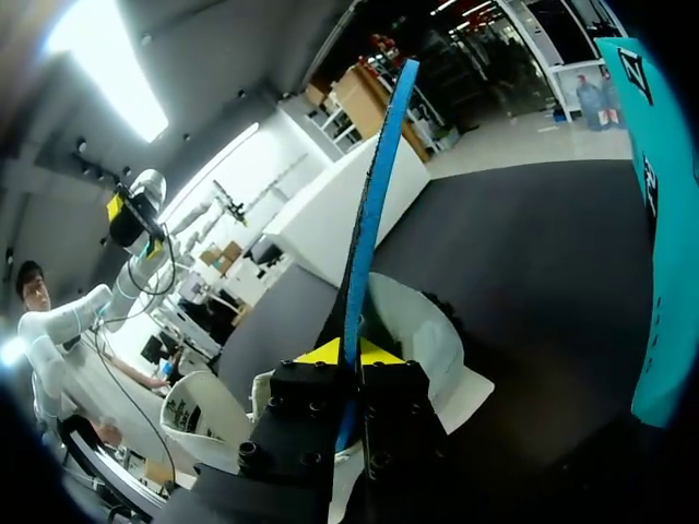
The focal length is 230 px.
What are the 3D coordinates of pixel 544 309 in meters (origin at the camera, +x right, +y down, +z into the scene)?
(0.155, 0.042, 0.134)

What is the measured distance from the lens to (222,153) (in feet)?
12.85

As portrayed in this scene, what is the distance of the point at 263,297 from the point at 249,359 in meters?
0.28

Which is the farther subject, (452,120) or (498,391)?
(452,120)

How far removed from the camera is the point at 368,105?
9.037 feet

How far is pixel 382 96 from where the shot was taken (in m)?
2.65

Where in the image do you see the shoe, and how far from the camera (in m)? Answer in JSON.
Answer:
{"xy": [426, 328], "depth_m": 0.112}

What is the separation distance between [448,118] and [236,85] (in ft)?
13.17

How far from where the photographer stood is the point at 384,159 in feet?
0.24

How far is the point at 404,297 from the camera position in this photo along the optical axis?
116 millimetres

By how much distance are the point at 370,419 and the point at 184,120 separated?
4.90 metres

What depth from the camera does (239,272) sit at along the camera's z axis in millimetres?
3460

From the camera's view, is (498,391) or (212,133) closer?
(498,391)

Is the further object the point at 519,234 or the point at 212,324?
the point at 212,324

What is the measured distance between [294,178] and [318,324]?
4879mm

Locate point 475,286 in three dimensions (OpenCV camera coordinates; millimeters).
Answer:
(124, 29, 207)

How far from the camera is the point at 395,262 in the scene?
336mm

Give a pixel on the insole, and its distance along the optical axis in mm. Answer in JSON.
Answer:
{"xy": [377, 195], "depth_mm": 77}

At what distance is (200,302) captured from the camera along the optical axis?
3616mm
